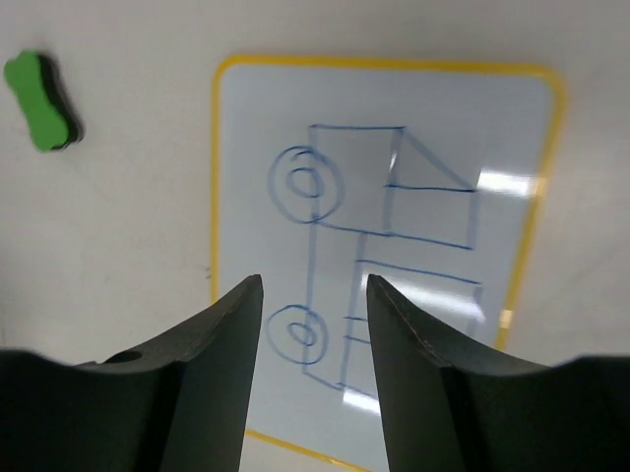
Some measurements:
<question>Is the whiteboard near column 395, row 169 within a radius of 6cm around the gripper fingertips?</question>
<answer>no</answer>
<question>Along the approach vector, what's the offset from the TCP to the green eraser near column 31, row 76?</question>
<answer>21.0cm</answer>
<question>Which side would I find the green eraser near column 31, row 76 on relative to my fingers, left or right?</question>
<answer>left</answer>
